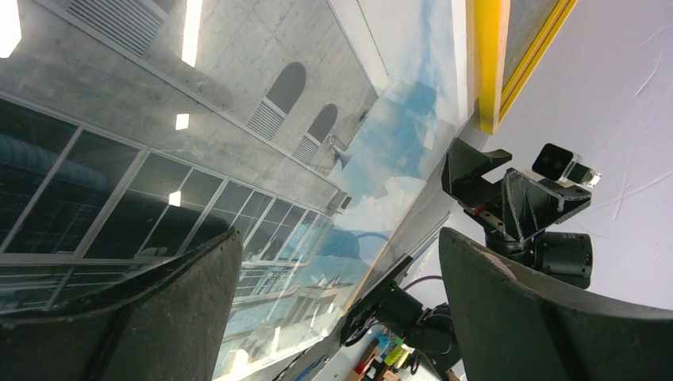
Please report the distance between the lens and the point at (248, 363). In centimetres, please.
around 24.3 cm

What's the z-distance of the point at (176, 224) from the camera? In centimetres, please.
around 11.9 cm

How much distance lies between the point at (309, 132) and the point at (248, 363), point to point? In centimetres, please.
around 18.1 cm

